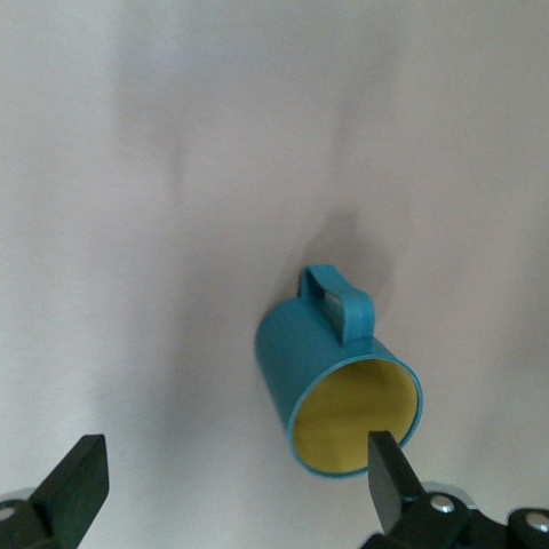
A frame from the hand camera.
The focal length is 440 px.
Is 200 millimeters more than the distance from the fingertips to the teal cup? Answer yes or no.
Yes
